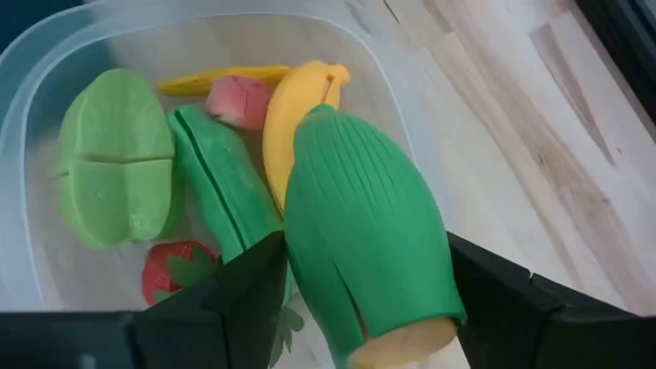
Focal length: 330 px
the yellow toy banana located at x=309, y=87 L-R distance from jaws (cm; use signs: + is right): -2.0
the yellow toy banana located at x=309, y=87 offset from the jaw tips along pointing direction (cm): 6.6
